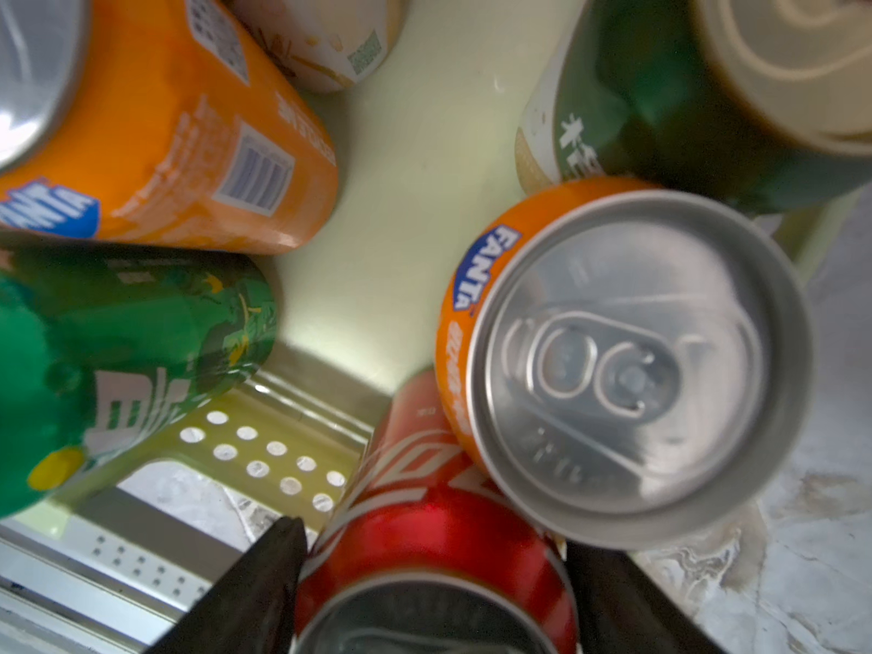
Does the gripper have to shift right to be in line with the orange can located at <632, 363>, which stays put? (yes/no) Yes
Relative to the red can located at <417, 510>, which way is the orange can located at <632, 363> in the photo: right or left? Right
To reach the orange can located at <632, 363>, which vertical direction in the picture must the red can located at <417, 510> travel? Up
